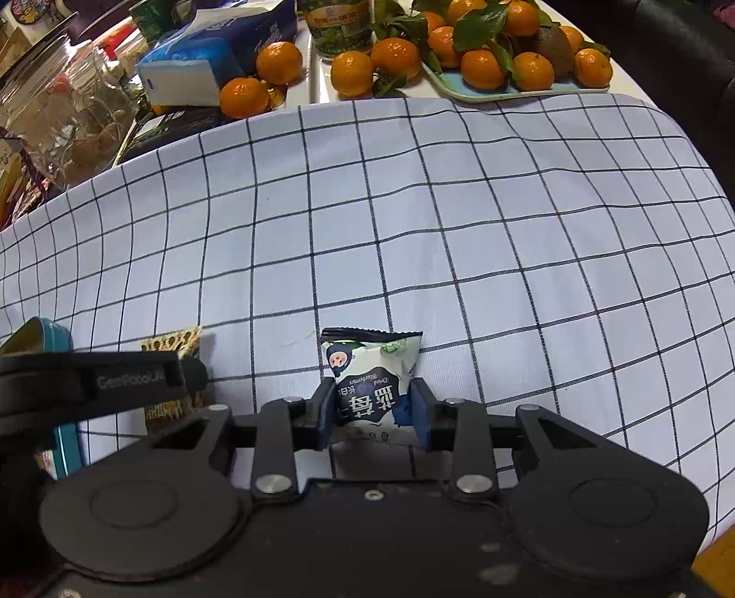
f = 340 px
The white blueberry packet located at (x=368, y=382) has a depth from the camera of 13.4cm.
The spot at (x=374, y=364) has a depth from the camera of 13.7cm.
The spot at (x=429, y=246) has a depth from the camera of 20.1cm.
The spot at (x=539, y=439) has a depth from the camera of 6.9cm.
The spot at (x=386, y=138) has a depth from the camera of 23.5cm.
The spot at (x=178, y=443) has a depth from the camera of 7.0cm.
